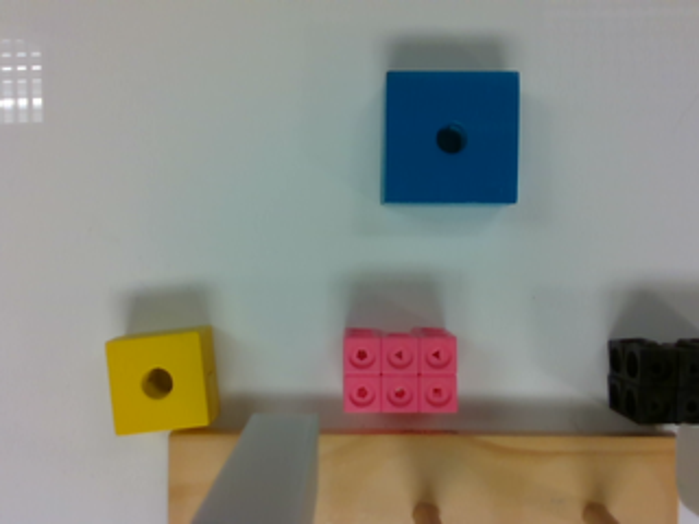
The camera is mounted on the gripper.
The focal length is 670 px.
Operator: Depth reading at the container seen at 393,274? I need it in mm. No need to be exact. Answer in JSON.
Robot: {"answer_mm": null}
Operator: Tell me how far into the scene the white table seen at 219,164 sits, measured from the camera. I need it in mm. No need to be exact. Answer in JSON.
Robot: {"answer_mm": 378}
